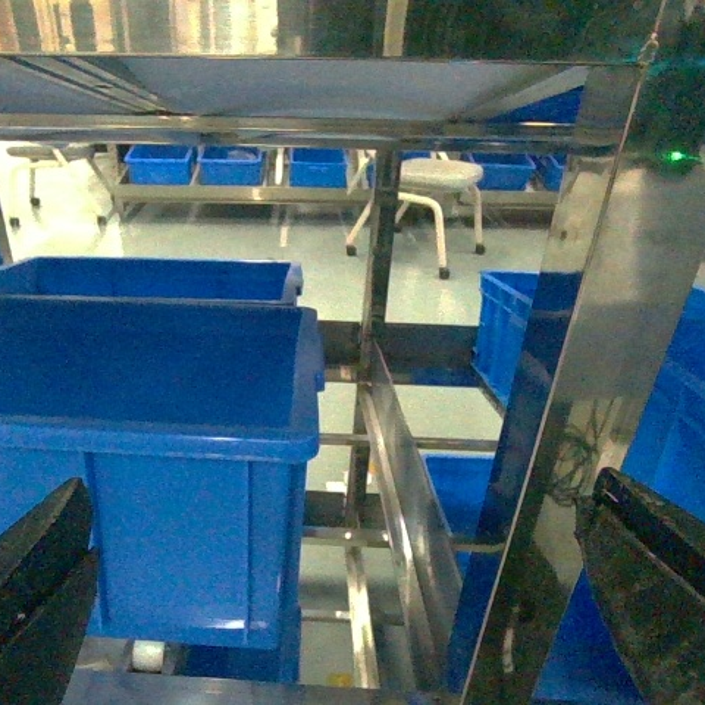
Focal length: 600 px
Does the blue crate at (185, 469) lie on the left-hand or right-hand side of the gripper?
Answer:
The blue crate at (185, 469)? left.
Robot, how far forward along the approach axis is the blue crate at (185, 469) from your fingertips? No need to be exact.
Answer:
About 8 in, forward only.
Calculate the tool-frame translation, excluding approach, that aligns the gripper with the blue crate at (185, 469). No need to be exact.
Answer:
Move 3 in to the left and 6 in down.
